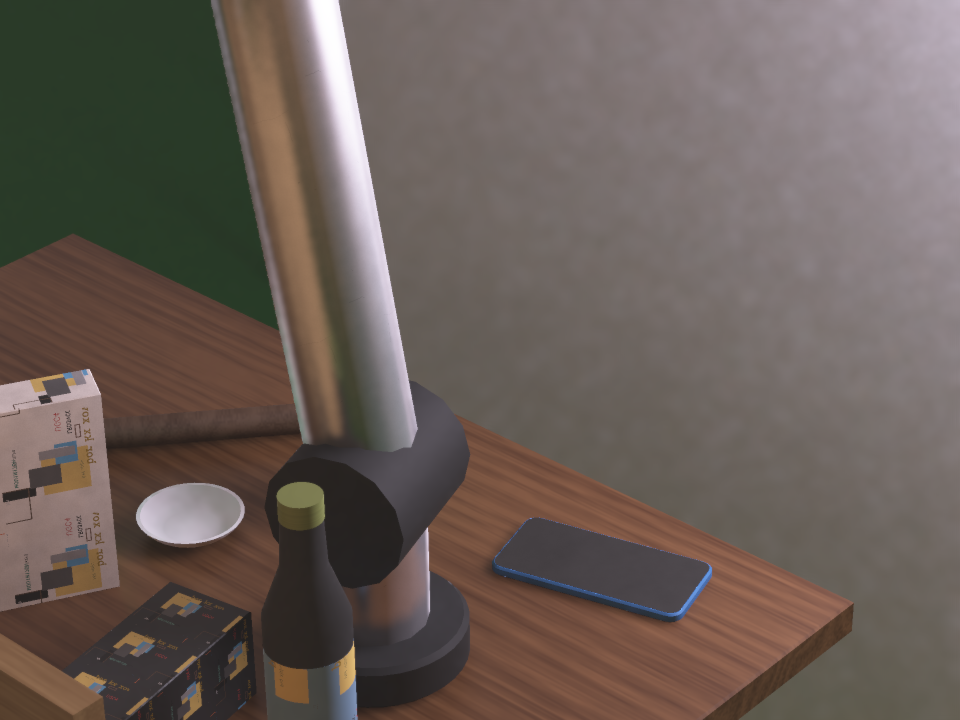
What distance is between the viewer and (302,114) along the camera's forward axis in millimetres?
1702

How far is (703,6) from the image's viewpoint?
7.494 feet

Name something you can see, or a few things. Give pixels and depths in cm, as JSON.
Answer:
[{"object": "phone", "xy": [603, 569], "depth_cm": 201.9}]

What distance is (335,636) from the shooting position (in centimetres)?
174.0

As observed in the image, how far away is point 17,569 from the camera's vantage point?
198.1 cm

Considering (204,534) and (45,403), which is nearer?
(45,403)

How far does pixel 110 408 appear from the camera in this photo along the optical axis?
2238 mm

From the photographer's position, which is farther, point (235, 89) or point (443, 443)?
point (443, 443)

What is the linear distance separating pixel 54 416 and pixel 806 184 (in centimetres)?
70.9

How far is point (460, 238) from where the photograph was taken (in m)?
2.617

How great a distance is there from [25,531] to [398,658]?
30.0 cm

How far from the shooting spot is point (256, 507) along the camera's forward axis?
2110 mm

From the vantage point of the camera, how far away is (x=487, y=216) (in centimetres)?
257.7

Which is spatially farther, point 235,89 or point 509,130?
point 509,130

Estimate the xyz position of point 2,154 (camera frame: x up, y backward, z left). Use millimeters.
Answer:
(309, -4035, 717)

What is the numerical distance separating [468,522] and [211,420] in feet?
0.786

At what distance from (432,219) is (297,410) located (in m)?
0.830

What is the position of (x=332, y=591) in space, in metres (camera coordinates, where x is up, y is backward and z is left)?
(-0.150, -1.736, 0.095)
